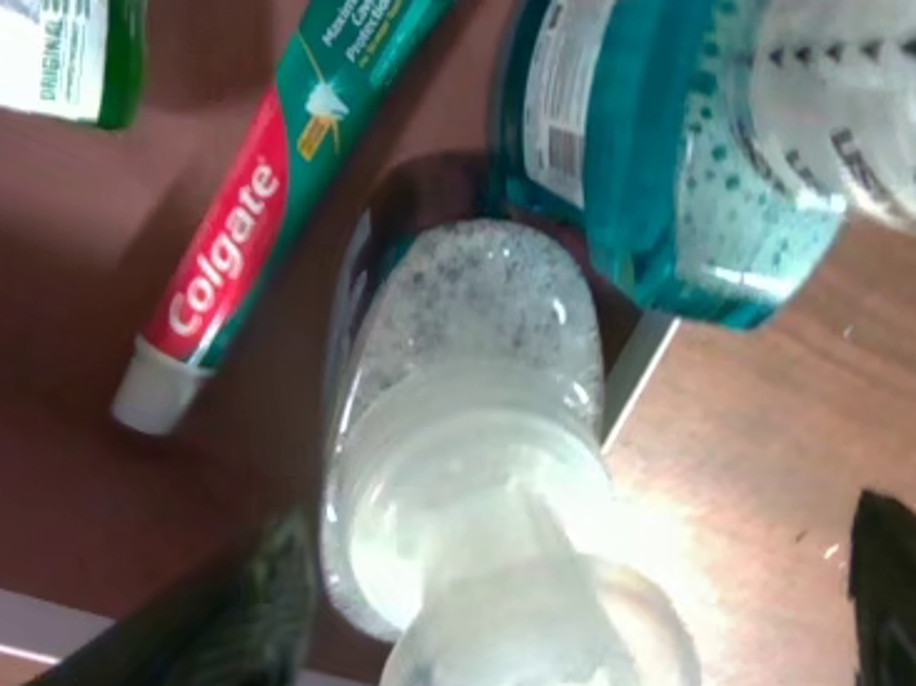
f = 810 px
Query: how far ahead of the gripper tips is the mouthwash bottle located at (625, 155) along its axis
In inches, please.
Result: About 1.4 in.
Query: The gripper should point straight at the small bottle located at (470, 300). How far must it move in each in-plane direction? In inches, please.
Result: 0.5 in to the left and 0.2 in up.
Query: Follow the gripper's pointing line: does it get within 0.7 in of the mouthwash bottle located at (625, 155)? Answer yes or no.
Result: No.
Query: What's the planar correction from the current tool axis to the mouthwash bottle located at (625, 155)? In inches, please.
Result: 0.4 in to the right and 1.4 in up.
